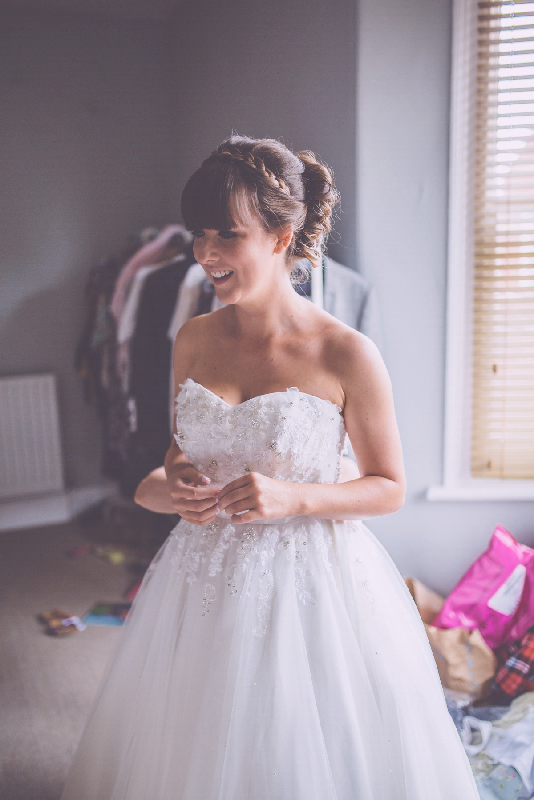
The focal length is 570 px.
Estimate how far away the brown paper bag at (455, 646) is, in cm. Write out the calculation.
Edge pixels: (406, 578), (478, 697)
Actual size ≈ 42.1 cm
Size in the image = √((478 − 406)² + (697 − 578)²) = 139 px
Depth = focal length × actual size / size in the image = 570 × 42.1 / 139 = 172.6 cm
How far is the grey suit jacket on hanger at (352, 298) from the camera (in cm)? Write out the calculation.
Edge pixels: (324, 256), (382, 353)
Actual size ≈ 36.5 cm
Size in the image = √((382 − 324)² + (353 − 256)²) = 113 px
Depth = focal length × actual size / size in the image = 570 × 36.5 / 113 = 184.1 cm
